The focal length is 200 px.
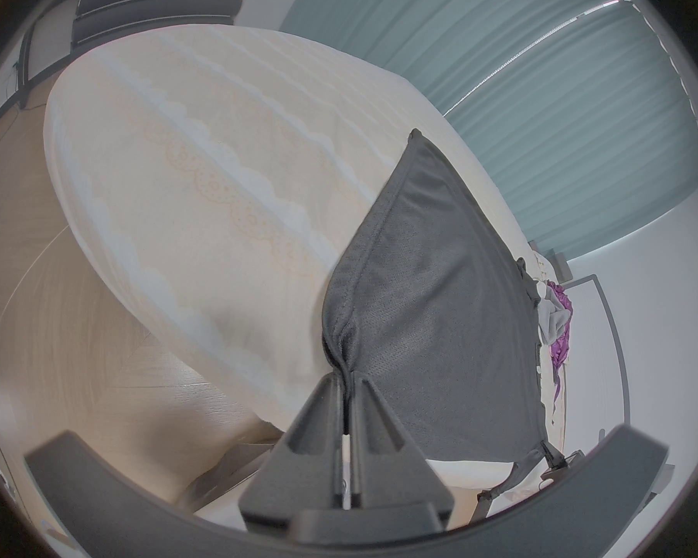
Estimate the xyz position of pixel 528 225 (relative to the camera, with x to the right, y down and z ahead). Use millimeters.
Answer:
(1568, -461, 1351)

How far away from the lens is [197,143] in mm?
86

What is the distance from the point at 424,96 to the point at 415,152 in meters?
1.036

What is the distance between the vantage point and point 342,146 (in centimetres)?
16.2

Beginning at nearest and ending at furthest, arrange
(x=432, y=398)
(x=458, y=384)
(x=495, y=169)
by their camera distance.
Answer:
1. (x=432, y=398)
2. (x=458, y=384)
3. (x=495, y=169)

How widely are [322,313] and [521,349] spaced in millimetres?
379

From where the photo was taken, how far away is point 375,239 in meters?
0.142

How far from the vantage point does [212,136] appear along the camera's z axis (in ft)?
0.304

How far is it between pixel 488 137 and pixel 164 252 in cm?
180.5

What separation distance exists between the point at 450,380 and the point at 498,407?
0.408 feet

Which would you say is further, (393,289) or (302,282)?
(393,289)

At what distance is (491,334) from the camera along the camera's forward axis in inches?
8.28

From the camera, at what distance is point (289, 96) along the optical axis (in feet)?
0.487

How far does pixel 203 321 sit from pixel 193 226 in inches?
1.77

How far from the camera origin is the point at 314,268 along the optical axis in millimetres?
110

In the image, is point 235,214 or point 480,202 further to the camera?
point 480,202

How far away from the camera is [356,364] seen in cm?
10.3

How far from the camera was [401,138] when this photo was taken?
263mm

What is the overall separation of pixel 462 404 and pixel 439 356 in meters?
0.058

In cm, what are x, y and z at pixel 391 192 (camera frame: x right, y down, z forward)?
(4.0, -8.1, 17.7)

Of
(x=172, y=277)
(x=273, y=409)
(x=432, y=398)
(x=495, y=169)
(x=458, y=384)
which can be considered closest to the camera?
(x=172, y=277)

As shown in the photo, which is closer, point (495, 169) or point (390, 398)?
point (390, 398)

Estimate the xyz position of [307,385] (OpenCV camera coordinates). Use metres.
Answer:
(-0.021, 0.056, 0.096)
